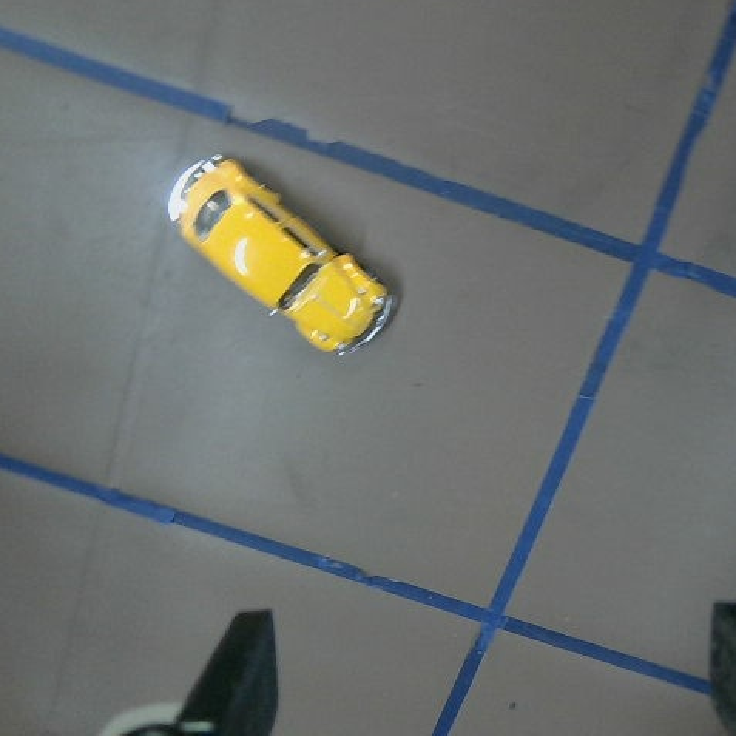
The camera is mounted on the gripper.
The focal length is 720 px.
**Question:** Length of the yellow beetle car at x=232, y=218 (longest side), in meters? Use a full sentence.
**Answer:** From one end to the other, the yellow beetle car at x=232, y=218 is roughly 0.135 m.

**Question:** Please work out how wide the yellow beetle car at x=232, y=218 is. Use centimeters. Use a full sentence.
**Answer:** The yellow beetle car at x=232, y=218 is approximately 4.7 cm in width.

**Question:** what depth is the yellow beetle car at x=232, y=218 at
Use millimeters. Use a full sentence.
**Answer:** Seen from the camera, the yellow beetle car at x=232, y=218 lies at a depth of 353 mm.

